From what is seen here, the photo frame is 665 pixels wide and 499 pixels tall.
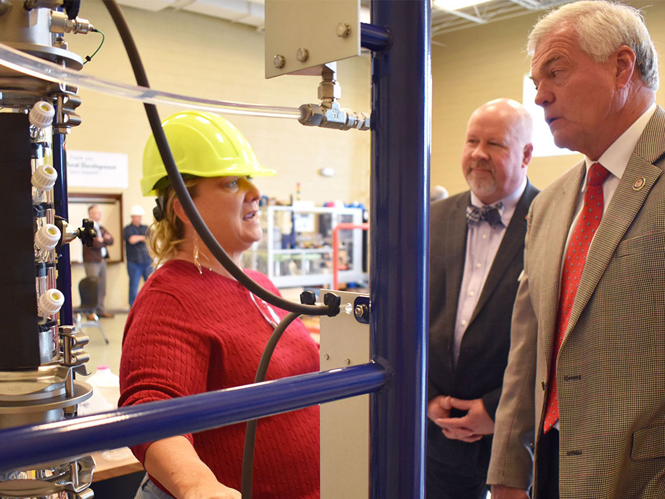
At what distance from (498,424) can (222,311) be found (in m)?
0.79

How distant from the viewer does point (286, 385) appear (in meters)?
0.52

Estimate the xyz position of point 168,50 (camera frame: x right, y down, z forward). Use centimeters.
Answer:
(-240, -290, 865)

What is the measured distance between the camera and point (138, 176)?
8552 millimetres

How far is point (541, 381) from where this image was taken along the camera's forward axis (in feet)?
4.22

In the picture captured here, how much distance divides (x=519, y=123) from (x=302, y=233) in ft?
25.6

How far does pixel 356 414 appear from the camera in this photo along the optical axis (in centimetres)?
69

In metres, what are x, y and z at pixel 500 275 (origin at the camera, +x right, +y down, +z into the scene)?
(0.51, 0.08, 1.81)

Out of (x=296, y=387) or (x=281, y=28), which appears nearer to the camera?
(x=296, y=387)

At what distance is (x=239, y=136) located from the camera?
50.1 inches

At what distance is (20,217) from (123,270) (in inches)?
328

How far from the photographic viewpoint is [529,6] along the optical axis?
367 inches

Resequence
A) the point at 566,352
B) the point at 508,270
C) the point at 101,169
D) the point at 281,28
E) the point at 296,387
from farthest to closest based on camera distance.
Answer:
1. the point at 101,169
2. the point at 508,270
3. the point at 566,352
4. the point at 281,28
5. the point at 296,387

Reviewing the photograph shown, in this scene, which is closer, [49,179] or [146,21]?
[49,179]

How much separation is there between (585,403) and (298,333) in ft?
1.89

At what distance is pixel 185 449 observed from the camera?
2.82 ft

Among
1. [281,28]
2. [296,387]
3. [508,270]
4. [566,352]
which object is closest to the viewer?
[296,387]

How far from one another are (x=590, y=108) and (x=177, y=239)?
2.98 feet

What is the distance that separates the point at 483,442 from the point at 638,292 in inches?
36.2

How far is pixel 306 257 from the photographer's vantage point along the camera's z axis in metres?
8.80

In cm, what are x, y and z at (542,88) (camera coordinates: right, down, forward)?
(46, -35, 131)

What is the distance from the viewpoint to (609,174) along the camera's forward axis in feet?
4.19

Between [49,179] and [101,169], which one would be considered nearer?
[49,179]
